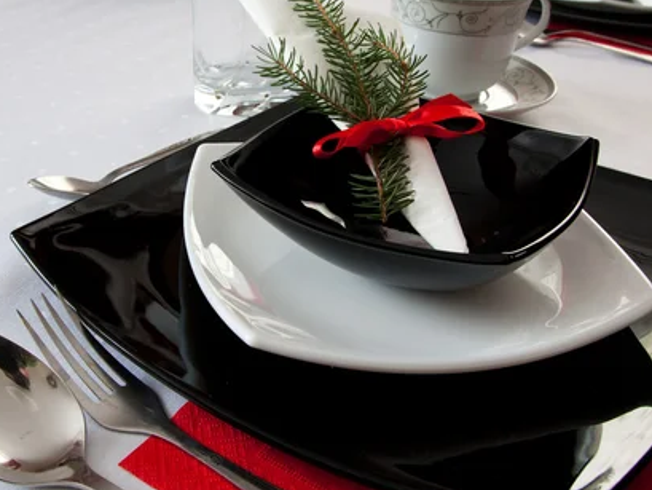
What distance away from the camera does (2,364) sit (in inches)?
12.2

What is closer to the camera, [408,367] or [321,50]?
[408,367]

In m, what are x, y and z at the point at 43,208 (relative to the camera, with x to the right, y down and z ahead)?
(-0.17, -0.02, 0.46)

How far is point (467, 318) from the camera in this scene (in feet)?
1.05

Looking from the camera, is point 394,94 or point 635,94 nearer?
point 394,94

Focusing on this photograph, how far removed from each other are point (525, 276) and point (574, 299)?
0.02 metres

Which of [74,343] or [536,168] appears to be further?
[536,168]

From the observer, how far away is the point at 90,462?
287 millimetres

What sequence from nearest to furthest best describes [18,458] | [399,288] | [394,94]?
1. [18,458]
2. [399,288]
3. [394,94]

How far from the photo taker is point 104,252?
1.20 ft

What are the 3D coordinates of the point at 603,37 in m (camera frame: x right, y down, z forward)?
(0.27, -0.20, 0.75)

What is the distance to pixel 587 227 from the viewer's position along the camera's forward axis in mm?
369

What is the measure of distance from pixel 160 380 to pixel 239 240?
0.29 feet

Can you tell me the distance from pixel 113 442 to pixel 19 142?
30 cm

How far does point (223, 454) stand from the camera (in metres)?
0.29

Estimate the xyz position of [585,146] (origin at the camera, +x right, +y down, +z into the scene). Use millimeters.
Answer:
(123, -47, 372)

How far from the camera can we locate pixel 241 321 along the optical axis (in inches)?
11.5

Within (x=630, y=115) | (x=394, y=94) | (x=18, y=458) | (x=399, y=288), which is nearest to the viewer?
(x=18, y=458)

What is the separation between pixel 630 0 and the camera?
31.3 inches

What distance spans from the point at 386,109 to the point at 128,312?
0.55 ft

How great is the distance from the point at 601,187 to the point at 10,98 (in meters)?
0.43

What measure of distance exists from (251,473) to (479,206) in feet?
0.59

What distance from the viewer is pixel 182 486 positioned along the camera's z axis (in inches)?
11.0
